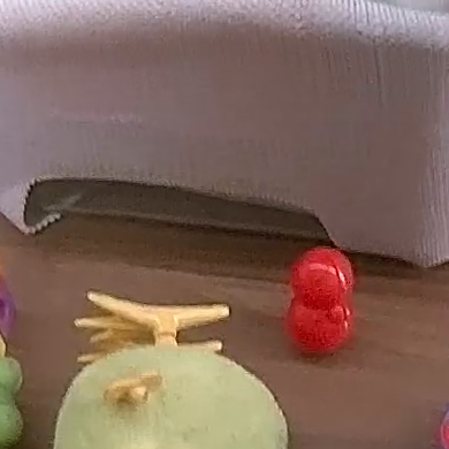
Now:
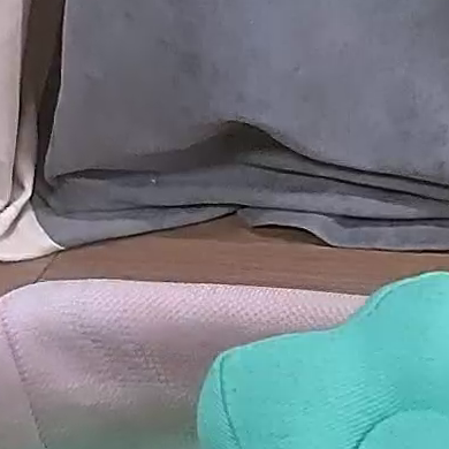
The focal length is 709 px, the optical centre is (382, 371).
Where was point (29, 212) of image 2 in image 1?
out of view
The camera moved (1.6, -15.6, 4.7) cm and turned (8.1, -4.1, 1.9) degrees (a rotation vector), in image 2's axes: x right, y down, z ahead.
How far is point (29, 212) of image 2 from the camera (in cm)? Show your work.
Same point in image 1: out of view, so can't triangulate
Estimated depth ≈ 48.8 cm
